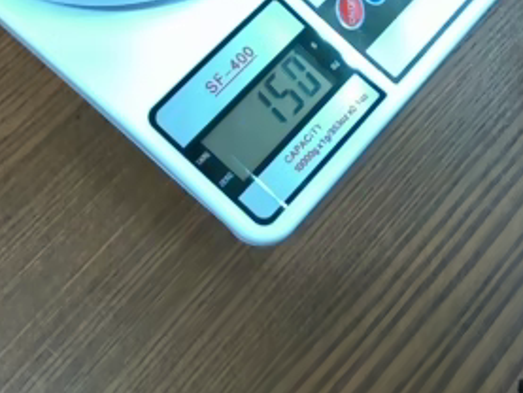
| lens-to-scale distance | 21.7 cm. |
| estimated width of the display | 2.1 cm. |
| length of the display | 4.9 cm. |
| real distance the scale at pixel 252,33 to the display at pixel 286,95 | 2.6 cm. |
